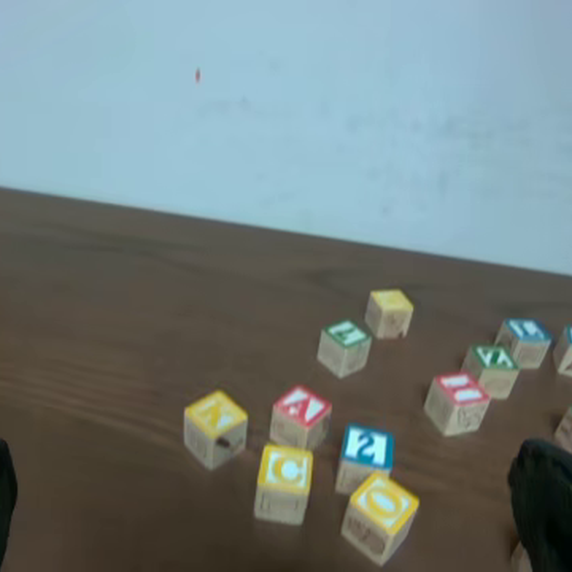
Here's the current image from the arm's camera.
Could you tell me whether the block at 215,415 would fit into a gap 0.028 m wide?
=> No.
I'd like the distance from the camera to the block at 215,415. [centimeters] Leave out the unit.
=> 33
